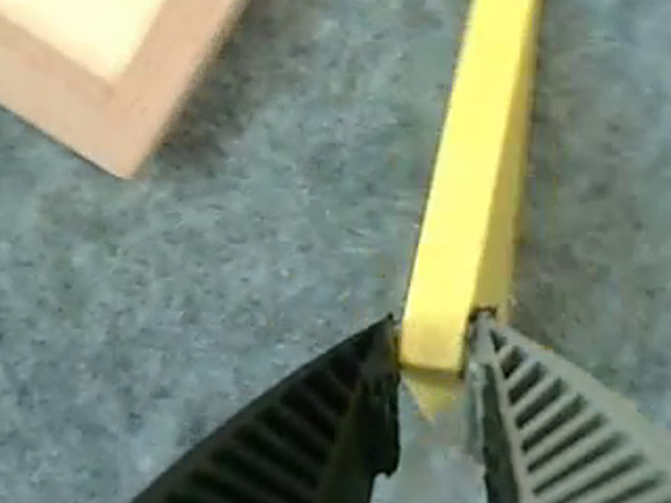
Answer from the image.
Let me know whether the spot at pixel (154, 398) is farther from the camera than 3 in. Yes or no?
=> Yes.
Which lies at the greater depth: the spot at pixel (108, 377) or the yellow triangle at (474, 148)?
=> The spot at pixel (108, 377), by depth.
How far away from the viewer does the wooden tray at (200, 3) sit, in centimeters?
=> Looks like 15.3 cm.
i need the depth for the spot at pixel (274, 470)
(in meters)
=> Estimated at 0.102 m.
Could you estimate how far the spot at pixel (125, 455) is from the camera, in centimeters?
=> Somewhere near 19.4 cm.
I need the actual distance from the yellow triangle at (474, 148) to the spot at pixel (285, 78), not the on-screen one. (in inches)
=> Roughly 1.5 in.
